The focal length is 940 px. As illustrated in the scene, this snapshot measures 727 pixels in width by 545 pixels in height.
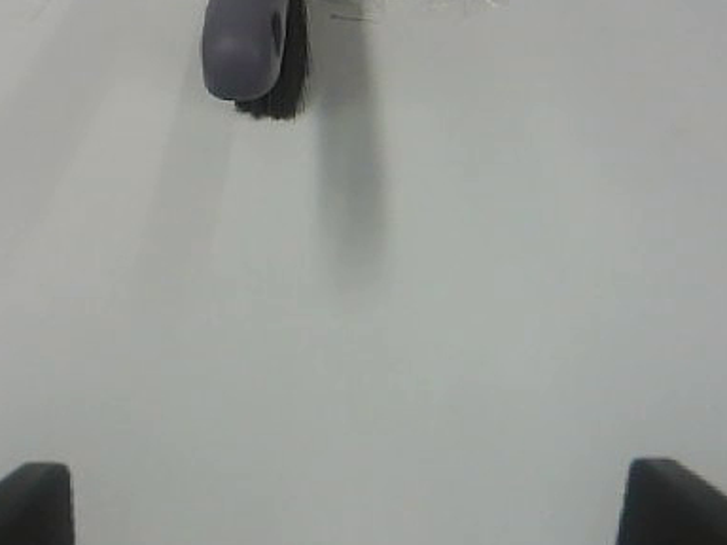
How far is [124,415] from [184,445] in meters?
0.030

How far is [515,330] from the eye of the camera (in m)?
0.416

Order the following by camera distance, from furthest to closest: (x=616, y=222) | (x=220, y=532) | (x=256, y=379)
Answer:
(x=616, y=222) → (x=256, y=379) → (x=220, y=532)

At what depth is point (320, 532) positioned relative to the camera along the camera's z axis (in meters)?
0.356

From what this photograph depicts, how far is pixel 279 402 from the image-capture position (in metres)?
0.392

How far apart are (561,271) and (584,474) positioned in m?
0.102

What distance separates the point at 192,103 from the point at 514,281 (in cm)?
20.4

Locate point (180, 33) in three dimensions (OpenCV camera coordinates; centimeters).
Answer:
(-10.7, -14.0, 55.2)

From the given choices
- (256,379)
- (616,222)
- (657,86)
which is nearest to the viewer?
(256,379)

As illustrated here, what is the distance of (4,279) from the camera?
43.5cm

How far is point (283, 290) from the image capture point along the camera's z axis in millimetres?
430

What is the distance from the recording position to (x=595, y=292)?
42.9 cm

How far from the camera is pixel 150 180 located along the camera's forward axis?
0.475 metres

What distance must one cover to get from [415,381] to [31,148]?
242mm

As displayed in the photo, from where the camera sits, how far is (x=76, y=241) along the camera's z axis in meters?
0.449

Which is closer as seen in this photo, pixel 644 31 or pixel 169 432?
pixel 169 432

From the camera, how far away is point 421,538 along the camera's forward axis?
0.355 meters

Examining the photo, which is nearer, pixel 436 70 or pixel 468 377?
pixel 468 377

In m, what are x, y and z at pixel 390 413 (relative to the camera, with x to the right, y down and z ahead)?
(0.011, 0.058, 0.389)

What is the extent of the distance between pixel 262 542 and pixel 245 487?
24 millimetres

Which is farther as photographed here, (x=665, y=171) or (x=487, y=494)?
(x=665, y=171)

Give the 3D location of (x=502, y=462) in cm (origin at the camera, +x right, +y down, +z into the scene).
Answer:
(5.5, 7.5, 37.5)

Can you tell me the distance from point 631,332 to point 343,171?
0.529ft
